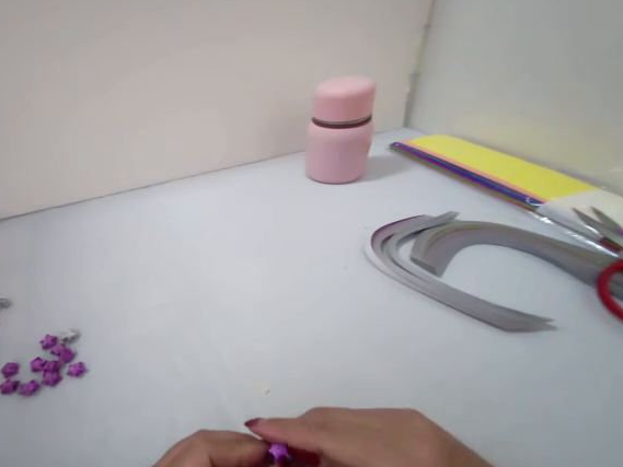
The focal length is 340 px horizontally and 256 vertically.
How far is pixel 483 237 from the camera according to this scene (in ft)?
1.395

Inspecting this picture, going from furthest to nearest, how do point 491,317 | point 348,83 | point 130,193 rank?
point 130,193 → point 348,83 → point 491,317

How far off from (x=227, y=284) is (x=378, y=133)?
46.2 cm

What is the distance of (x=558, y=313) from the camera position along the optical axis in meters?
0.359

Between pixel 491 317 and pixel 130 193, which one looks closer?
pixel 491 317

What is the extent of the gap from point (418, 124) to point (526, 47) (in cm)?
16.7

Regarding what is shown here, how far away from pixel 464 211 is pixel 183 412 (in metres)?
0.392

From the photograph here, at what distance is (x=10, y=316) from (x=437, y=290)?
406mm

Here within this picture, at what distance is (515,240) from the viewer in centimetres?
42.6

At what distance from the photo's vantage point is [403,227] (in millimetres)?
413

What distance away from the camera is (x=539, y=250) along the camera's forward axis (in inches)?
16.42

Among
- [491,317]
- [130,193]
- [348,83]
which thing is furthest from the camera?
[130,193]

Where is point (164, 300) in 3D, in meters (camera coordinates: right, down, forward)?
(-0.141, 0.087, 0.312)

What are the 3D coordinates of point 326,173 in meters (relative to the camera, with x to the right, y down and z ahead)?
(0.014, -0.111, 0.494)

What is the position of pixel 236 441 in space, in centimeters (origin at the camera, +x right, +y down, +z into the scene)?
(-4.1, 14.4, 18.5)

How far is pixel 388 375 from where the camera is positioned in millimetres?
295

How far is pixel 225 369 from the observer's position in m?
0.275

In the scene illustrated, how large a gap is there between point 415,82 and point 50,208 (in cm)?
63.2

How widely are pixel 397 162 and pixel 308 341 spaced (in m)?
0.389

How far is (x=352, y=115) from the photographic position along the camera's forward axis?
41.5 centimetres

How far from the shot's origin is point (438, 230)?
42.1cm
